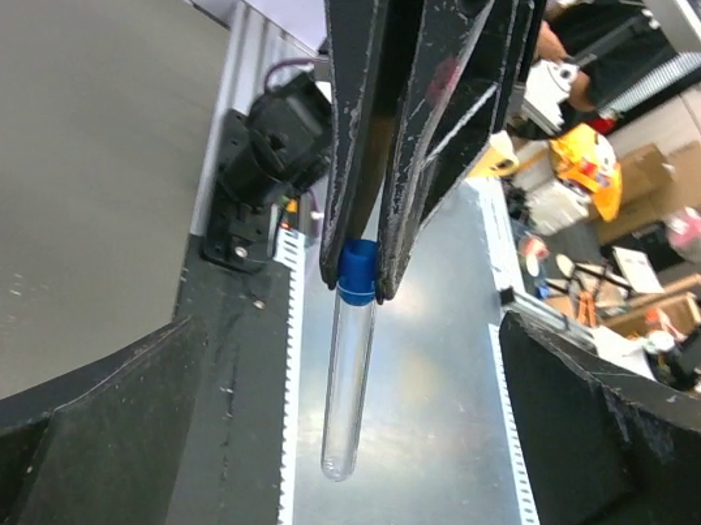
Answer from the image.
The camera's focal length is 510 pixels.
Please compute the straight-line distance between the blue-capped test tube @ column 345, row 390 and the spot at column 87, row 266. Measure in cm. 31.9 cm
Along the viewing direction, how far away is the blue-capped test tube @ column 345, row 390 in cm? 15.4 cm
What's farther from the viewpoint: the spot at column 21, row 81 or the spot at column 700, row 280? The spot at column 700, row 280
